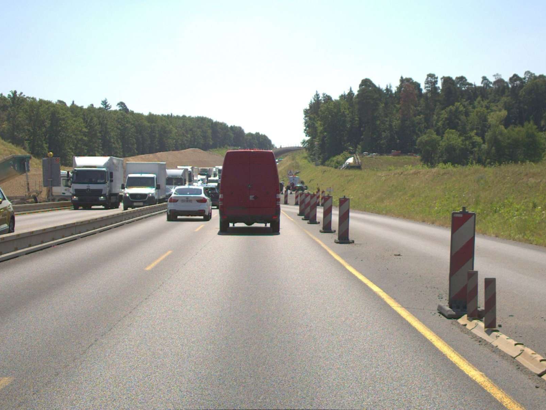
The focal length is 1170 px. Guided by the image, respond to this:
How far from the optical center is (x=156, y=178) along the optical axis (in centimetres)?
7319

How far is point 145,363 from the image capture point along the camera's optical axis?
10.1m

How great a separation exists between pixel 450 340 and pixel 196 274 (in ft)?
28.2

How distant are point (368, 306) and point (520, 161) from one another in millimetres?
54413

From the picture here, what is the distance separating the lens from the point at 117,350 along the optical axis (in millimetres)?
10893

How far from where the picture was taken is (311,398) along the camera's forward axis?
8.43 metres

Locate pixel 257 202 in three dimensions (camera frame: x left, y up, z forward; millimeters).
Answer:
(475, 79, 36182)

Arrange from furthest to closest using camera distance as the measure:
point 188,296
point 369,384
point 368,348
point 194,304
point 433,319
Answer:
point 188,296 → point 194,304 → point 433,319 → point 368,348 → point 369,384

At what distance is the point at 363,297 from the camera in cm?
1610

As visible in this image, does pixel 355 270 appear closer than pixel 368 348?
No

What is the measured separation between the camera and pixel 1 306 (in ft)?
48.1

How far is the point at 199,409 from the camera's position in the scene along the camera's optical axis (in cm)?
813

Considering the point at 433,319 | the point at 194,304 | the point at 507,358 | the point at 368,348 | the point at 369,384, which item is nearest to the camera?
the point at 369,384

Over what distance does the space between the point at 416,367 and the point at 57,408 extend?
3373 millimetres

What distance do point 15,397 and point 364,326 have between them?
17.2 ft

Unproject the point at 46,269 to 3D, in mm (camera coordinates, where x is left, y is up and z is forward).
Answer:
(4057, -1142, 20881)

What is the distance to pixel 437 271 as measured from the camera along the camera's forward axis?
21.0 m

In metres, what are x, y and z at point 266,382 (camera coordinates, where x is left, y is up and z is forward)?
(0.05, -1.37, 9.13)

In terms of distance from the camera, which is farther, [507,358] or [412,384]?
[507,358]

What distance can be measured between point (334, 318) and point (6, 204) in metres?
16.5

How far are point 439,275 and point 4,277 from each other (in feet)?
24.0

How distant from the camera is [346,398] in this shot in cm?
848

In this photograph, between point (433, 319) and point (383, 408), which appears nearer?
point (383, 408)
